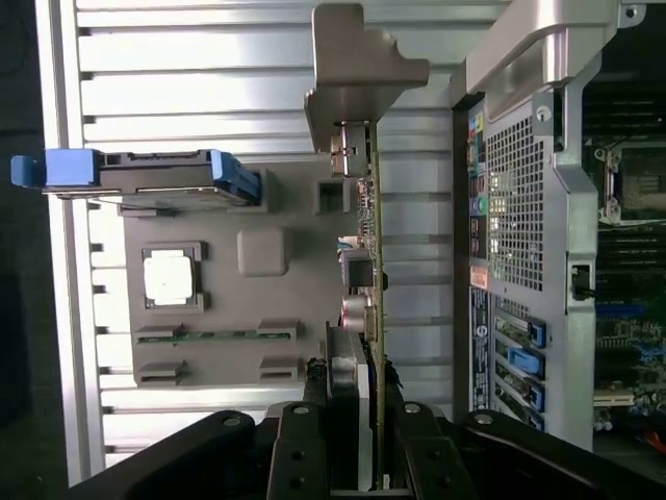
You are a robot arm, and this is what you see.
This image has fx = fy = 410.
the silver bracket near (359, 63) camera range:
97 mm
distance between the silver bracket near (359, 63) and the spot at (317, 163):
288 mm
camera depth of the spot at (162, 122):
384 mm
depth reading for the spot at (223, 371):
391 mm
est. distance the spot at (223, 371) to the spot at (202, 50):
303 mm
the spot at (212, 424) range from camera:
99 mm
depth of the spot at (202, 50):
380 mm
